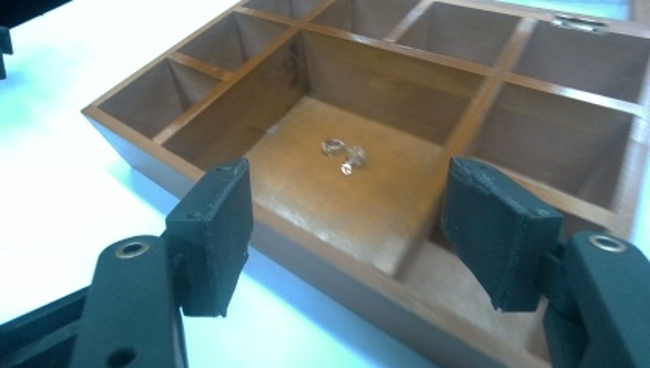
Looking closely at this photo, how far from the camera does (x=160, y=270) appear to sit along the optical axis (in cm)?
6.2

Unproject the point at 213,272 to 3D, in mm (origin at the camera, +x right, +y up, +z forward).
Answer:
(-24, -20, 74)

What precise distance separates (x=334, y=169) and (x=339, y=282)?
88 mm

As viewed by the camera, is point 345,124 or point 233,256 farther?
point 345,124

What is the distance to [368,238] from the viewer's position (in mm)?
176

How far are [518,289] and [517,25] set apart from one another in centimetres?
18.8

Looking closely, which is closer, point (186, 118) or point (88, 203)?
point (186, 118)

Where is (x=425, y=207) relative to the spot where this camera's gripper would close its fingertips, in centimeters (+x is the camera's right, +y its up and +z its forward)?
(3.0, -0.3, 1.5)

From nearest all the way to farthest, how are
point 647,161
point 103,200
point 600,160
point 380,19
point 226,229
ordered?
1. point 226,229
2. point 647,161
3. point 600,160
4. point 103,200
5. point 380,19

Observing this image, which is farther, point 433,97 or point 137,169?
point 137,169

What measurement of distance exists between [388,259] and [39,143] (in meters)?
0.287

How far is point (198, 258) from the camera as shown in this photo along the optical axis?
0.236 feet

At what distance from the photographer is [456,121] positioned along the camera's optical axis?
0.646 feet

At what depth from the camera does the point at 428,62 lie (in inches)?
7.13

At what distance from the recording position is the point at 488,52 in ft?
0.725

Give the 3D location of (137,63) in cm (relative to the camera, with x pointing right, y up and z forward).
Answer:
(-17.8, 11.4, 31.5)

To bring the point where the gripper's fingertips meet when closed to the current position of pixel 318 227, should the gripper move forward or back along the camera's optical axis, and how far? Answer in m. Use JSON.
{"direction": "forward", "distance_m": 0.070}

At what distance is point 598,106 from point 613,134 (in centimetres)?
1.6

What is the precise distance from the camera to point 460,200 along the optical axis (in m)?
0.093

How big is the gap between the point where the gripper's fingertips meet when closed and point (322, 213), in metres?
0.077

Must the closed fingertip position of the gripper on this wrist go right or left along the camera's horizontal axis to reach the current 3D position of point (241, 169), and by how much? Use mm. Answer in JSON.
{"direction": "left", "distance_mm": 32}

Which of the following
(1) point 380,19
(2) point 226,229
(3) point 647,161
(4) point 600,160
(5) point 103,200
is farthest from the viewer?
(1) point 380,19

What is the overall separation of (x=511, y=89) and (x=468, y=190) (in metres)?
0.106

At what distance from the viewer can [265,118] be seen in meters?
0.224

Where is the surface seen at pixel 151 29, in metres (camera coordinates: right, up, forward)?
(-0.185, 0.165, 0.354)

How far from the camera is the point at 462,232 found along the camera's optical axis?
9.3 cm

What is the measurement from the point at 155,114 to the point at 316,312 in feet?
0.549
